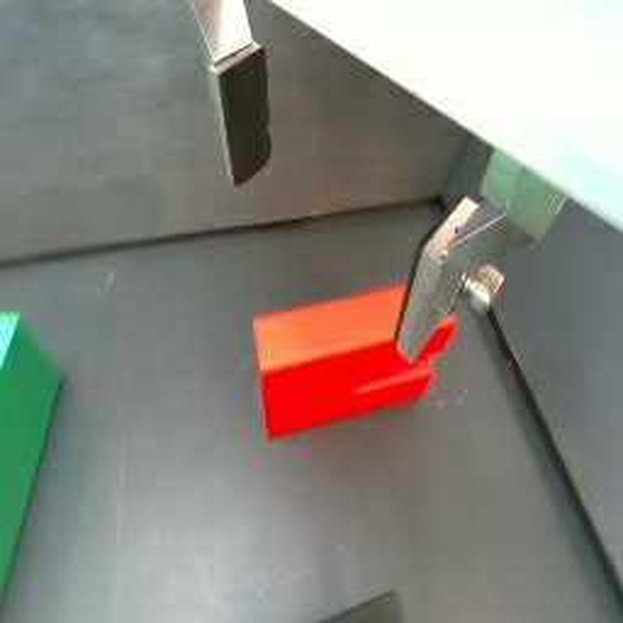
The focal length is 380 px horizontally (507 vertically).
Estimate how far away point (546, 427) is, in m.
0.228
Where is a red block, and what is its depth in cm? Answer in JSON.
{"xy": [327, 361], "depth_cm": 18.5}
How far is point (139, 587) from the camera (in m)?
0.190
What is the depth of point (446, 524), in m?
0.209
